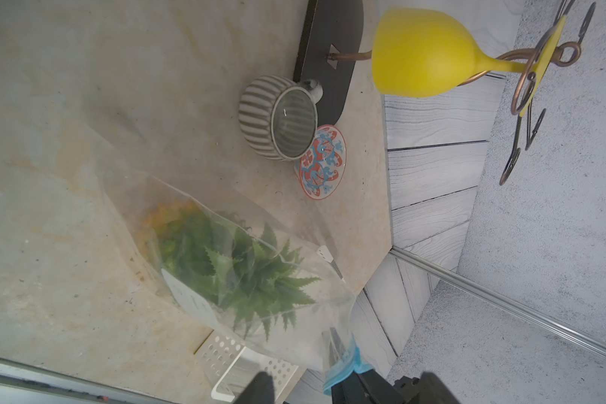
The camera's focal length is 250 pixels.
Which side of the gripper jaws is the patterned dish at (321, 162) on in the image, right or left?
=> Left
In camera-relative terms, what left/right, up/down and forward/back movement carries the patterned dish at (321, 162) to the position of the blue strip at (345, 366)?
=> Right by 3.8 cm, then down by 22.6 cm, then back by 25.2 cm
